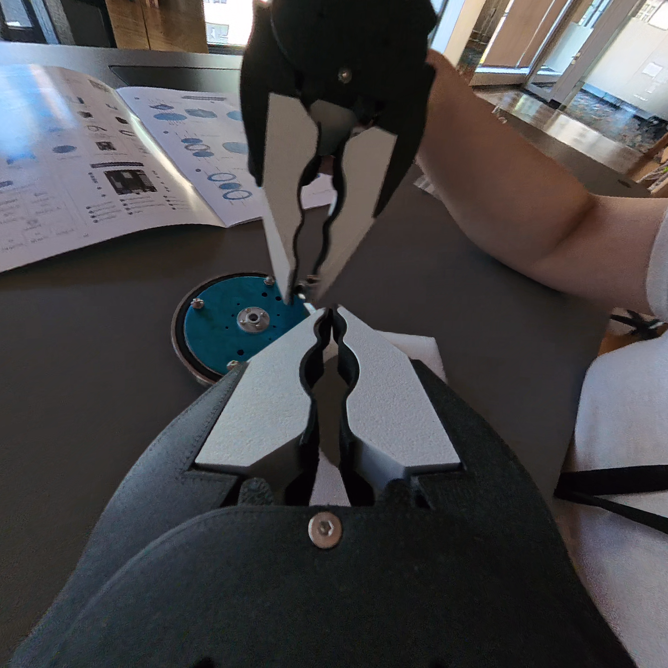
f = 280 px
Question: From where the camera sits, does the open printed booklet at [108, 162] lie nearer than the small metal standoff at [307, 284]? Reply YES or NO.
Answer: NO

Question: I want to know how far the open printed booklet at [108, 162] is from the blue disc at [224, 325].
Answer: 211 mm

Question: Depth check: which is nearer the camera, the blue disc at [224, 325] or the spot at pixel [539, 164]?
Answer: The blue disc at [224, 325]

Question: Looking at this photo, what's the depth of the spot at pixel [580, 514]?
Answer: 194 mm

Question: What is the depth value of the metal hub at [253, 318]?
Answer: 183 mm

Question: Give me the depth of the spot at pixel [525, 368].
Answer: 254 mm

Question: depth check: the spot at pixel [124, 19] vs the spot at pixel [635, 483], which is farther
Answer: The spot at pixel [124, 19]

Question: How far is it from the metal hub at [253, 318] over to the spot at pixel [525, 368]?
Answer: 240 mm

